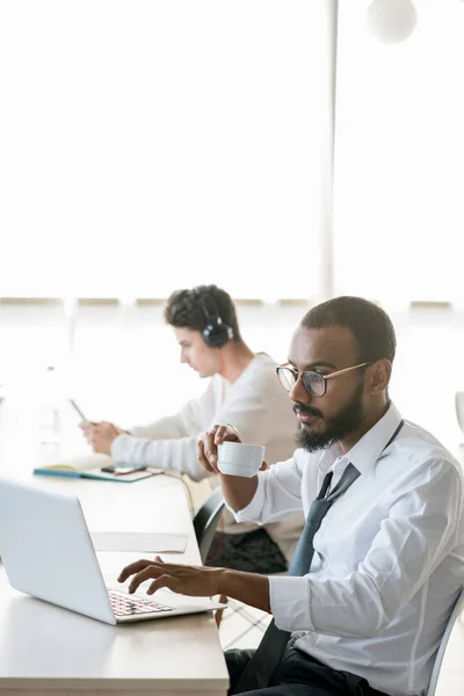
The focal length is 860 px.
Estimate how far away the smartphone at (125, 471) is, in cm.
286.3
